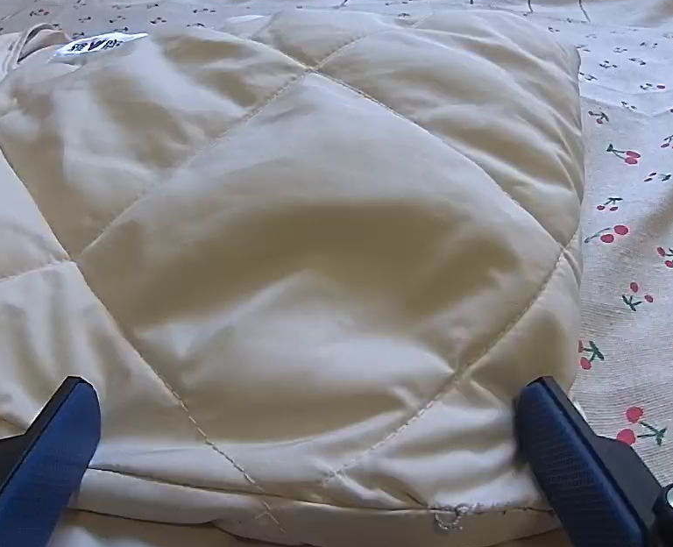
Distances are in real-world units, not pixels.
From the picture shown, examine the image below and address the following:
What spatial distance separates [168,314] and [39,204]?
0.195 ft

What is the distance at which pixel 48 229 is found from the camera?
0.134 metres

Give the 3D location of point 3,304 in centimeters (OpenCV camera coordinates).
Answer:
(-8.2, 0.9, 11.7)

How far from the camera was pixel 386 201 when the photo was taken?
0.400 feet

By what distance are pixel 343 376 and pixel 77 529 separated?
0.065 metres

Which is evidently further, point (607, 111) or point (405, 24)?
point (607, 111)

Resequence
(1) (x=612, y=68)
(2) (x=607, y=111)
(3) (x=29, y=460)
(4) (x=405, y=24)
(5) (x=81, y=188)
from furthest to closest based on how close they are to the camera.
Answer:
(1) (x=612, y=68) > (2) (x=607, y=111) > (4) (x=405, y=24) > (5) (x=81, y=188) > (3) (x=29, y=460)

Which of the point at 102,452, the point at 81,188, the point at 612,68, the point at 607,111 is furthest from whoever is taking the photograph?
the point at 612,68

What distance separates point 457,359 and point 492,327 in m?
0.010

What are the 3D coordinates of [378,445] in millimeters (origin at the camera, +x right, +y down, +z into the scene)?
(8, 32, 98)

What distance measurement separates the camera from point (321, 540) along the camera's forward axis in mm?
95

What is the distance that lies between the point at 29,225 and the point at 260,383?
82 mm

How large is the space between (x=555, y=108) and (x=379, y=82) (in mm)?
56

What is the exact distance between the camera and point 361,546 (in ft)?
0.313

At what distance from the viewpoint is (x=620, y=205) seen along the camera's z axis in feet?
0.654

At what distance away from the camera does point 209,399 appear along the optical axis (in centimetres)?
10.6

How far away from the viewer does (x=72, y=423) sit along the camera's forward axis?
0.306ft

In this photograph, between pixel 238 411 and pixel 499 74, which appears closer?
pixel 238 411

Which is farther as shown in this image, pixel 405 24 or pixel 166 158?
pixel 405 24

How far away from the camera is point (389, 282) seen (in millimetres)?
118

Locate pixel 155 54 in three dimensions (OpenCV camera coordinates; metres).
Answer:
(-0.062, -0.075, 0.169)

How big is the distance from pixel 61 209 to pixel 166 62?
0.065 metres

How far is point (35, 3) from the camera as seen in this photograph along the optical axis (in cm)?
42.2
